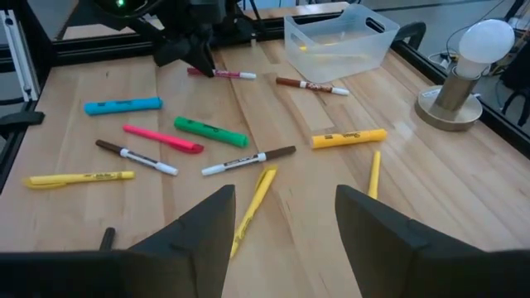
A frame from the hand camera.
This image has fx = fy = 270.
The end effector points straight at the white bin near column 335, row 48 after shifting 12 centimetres right and 6 centimetres up.
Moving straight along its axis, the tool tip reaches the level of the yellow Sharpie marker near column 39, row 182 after 20 centimetres.
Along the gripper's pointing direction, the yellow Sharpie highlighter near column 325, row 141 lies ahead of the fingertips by 28 centimetres.
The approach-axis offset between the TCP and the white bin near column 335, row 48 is 41 centimetres.
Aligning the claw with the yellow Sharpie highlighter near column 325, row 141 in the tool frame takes 8 centimetres right and 7 centimetres down.
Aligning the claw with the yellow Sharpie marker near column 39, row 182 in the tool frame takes 29 centimetres left and 10 centimetres down.
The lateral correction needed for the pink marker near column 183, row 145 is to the left.
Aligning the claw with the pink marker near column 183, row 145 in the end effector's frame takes 12 centimetres left and 7 centimetres down.
